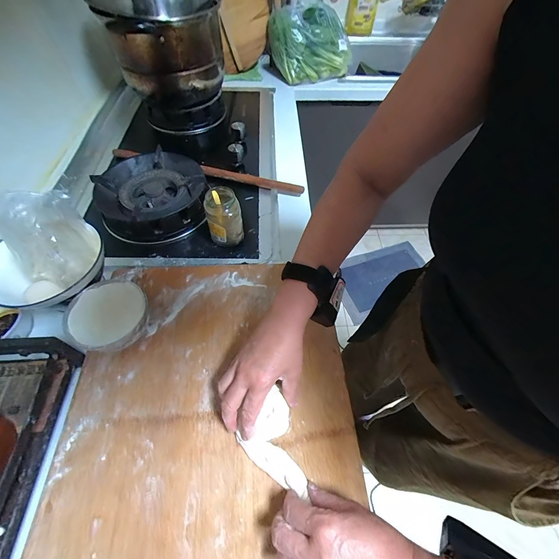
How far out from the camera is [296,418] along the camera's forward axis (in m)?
0.395

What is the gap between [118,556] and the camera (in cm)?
31.4

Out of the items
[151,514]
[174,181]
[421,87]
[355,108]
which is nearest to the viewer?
[421,87]

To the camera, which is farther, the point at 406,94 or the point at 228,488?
the point at 228,488

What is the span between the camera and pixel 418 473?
1.635ft

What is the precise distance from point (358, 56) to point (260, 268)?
51.12 inches

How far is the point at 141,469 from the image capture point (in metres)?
0.357

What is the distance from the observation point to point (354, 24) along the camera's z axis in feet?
4.268

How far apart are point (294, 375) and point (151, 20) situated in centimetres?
75.0

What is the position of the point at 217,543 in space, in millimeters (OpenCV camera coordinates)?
(-70, 300, 320)

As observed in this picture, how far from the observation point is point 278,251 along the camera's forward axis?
583 mm

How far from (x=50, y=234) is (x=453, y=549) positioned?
1.903ft

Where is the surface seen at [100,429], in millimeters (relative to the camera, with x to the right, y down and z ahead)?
(-241, 202, 379)

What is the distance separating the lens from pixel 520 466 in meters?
0.283

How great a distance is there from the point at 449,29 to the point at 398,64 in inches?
57.91

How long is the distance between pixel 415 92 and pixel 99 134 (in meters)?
0.986

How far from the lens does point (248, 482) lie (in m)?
0.355

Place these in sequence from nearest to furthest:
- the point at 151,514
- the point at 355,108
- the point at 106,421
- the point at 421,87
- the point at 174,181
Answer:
the point at 421,87 < the point at 151,514 < the point at 106,421 < the point at 174,181 < the point at 355,108

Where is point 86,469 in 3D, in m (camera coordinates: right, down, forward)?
(-0.242, 0.239, 0.353)

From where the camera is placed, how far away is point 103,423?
1.257 feet

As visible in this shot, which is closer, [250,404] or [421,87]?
[421,87]

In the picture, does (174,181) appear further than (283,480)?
Yes

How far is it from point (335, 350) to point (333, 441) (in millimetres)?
123
